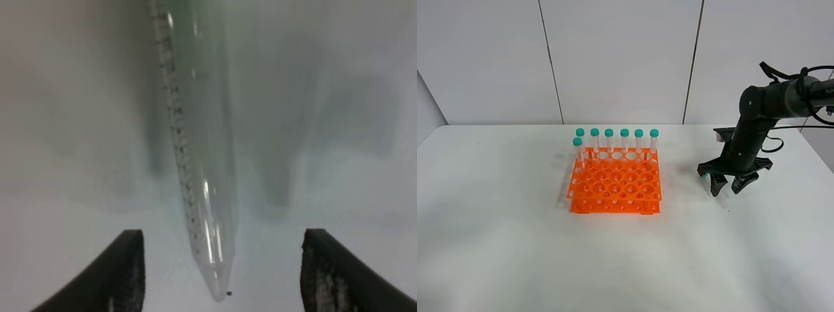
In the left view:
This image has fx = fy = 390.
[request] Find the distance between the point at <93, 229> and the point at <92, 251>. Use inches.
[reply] ~0.4 inches
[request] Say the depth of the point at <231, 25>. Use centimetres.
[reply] ~12.8 centimetres
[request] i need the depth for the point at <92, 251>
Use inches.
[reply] ~6.6 inches
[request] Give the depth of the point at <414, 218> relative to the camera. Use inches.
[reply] ~5.9 inches
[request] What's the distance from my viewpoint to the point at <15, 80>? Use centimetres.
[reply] ~14.2 centimetres
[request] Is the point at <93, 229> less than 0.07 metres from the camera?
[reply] no
